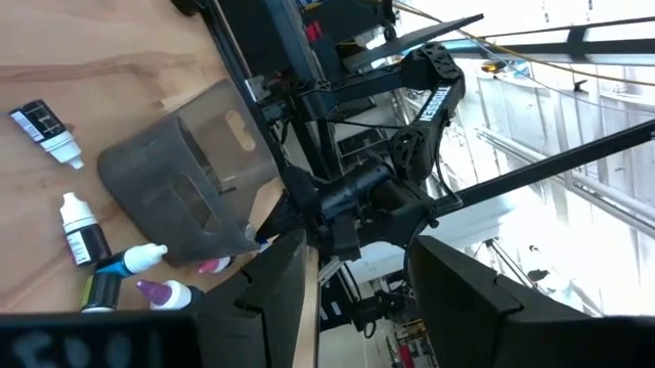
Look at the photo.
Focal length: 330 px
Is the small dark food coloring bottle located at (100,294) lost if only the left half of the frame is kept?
no
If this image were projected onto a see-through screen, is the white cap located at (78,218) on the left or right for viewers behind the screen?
right
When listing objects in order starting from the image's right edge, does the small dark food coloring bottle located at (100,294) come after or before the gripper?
after
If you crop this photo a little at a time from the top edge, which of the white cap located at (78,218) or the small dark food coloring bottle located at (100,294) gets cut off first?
the white cap
